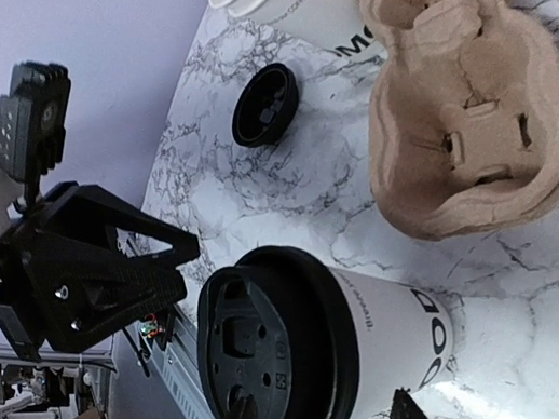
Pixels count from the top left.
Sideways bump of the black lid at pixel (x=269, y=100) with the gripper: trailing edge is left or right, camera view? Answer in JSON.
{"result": "right"}

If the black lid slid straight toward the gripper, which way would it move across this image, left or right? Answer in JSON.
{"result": "right"}

